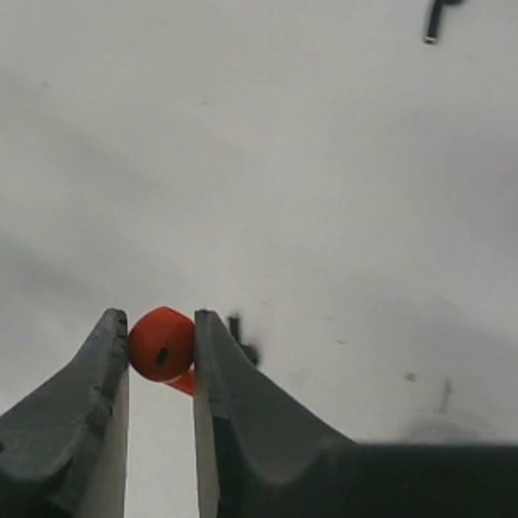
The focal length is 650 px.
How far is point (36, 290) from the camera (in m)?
0.429
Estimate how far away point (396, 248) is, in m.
0.299
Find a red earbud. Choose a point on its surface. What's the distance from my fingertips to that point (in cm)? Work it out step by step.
Where the fingertips would meet: at (163, 323), depth: about 14.9 cm
Red earbud: at (163, 344), depth: about 14.5 cm
Ahead = object depth - fingertip depth = 14.5 - 14.9 = -0.4 cm
Right of the fingertips: about 0.0 cm
Down from the fingertips: about 0.4 cm
Straight-line distance = sqrt(ahead^2 + right^2 + down^2) = sqrt((-0.4)^2 + 0.0^2 + 0.4^2) = 0.6 cm
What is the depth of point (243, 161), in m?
0.353
